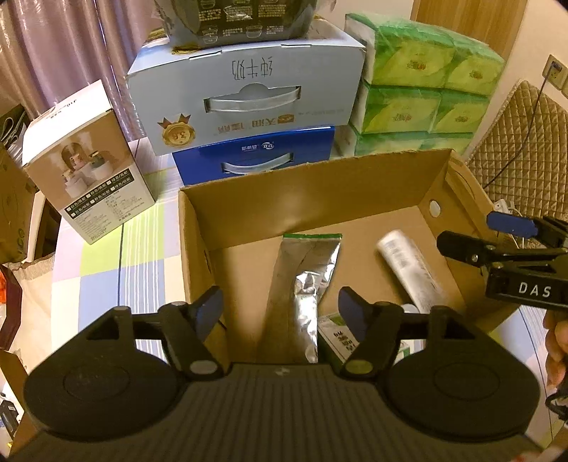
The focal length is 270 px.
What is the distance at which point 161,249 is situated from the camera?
34.3 centimetres

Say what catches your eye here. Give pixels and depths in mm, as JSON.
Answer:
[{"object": "open cardboard box", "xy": [312, 174], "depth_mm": 263}, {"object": "white product box", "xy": [85, 164], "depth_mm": 249}, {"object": "silver foil pouch", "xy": [309, 270], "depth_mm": 275}, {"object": "pale blue carton", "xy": [245, 89], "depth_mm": 268}]

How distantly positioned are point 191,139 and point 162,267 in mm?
172

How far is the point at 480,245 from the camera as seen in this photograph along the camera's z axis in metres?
0.140

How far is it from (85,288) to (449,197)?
534 mm

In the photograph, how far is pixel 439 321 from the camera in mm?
77

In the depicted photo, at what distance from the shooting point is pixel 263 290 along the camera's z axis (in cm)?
31.9

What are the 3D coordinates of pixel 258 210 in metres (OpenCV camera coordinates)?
(-0.026, -0.018, 0.292)

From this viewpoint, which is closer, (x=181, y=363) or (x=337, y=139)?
(x=181, y=363)

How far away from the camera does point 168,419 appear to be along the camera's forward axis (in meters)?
0.040

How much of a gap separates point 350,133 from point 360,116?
0.039 meters

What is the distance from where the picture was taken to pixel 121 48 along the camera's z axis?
0.803 meters

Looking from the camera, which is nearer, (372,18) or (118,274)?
(372,18)

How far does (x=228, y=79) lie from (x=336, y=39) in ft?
0.457

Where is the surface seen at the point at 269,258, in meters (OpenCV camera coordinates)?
(-0.016, 0.040, 0.341)

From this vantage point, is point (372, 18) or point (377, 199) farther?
point (377, 199)

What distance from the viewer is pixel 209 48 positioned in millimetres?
229

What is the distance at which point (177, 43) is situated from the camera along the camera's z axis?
0.736 feet
